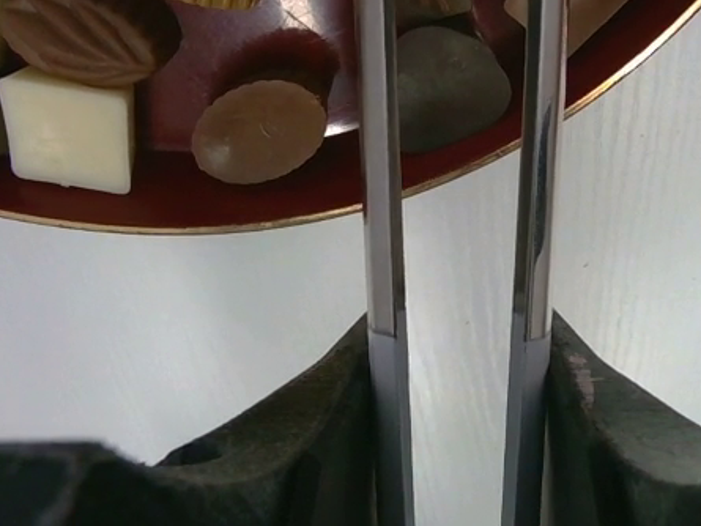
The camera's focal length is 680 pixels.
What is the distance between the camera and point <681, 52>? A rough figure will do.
17 cm
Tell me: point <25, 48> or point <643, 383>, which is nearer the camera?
point <25, 48>
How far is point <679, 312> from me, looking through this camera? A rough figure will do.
23 cm
